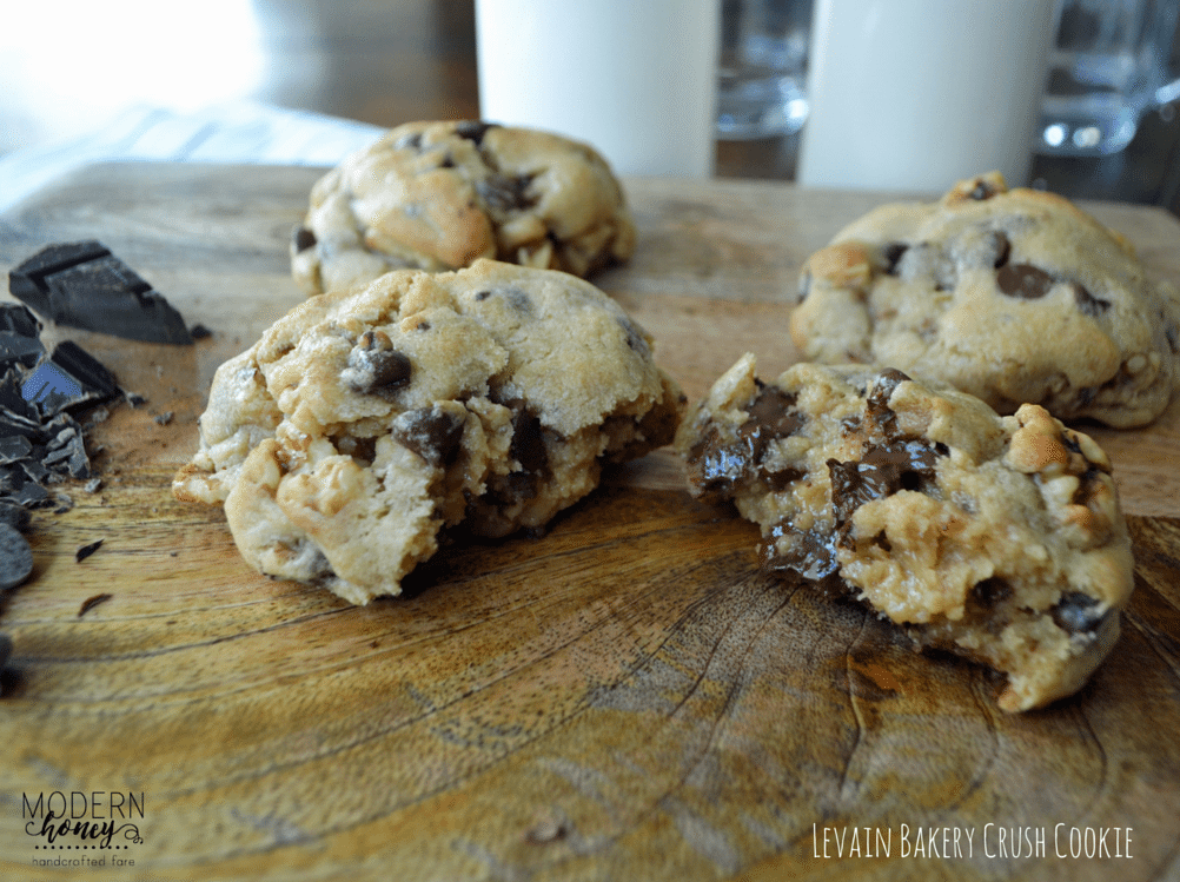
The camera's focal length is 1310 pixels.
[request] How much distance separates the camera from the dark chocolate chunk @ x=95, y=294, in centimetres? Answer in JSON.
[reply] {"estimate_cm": 27.2}
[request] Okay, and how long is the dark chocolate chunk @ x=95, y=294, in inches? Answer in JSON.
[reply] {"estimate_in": 1.5}
